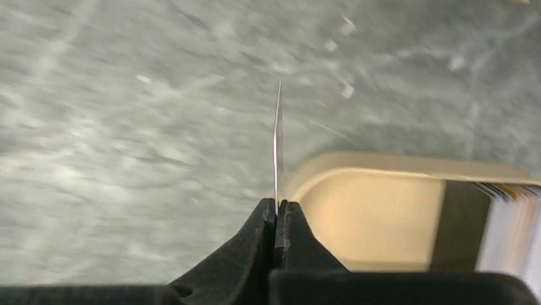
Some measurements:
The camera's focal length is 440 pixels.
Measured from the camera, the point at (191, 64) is 27.6 cm away.
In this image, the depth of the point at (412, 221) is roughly 31.5 cm.
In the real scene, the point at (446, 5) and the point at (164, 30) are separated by 17.6 cm, point to point.
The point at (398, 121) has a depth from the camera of 29.5 cm.
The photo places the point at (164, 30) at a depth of 26.9 cm.
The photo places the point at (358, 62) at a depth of 28.1 cm.
